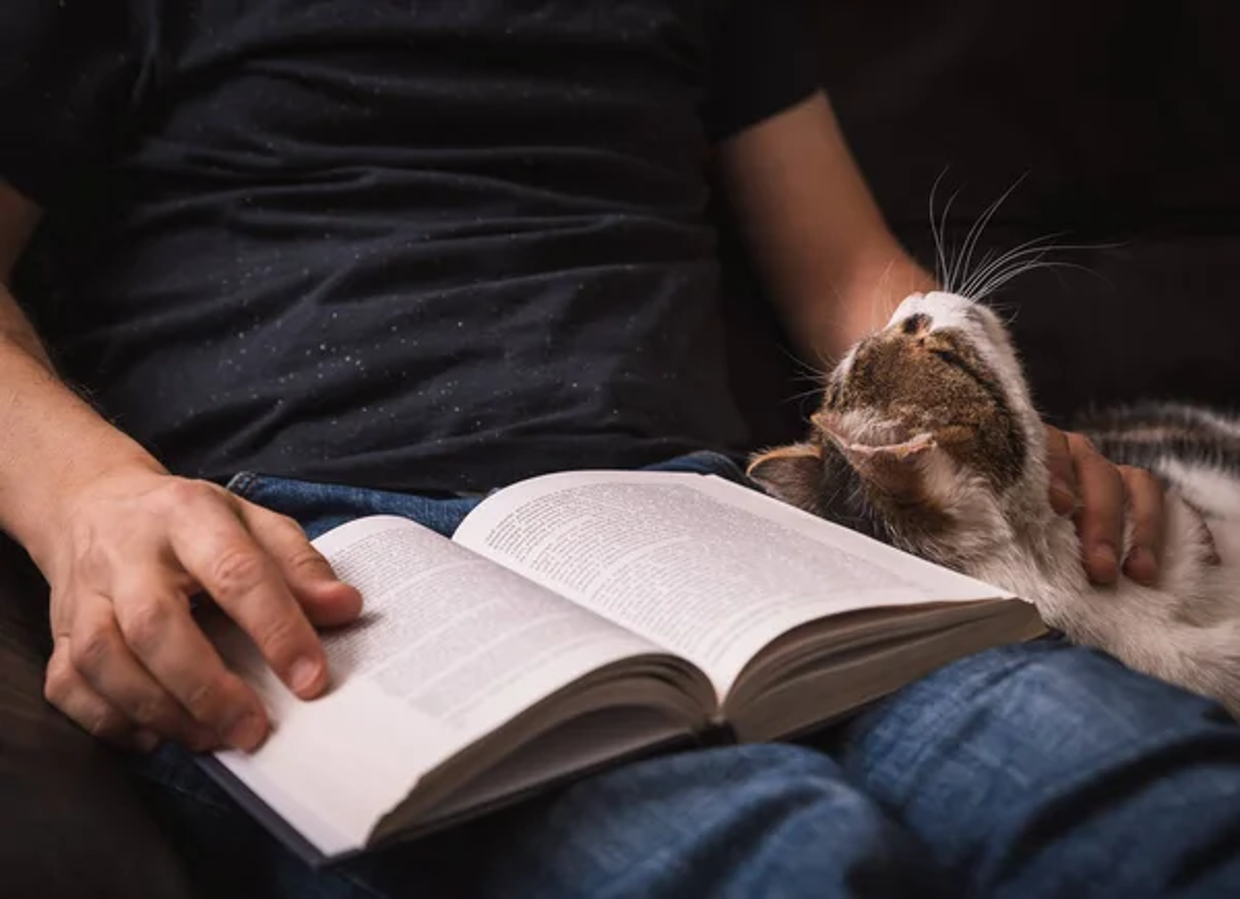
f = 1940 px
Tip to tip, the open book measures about 27.0 centimeters.
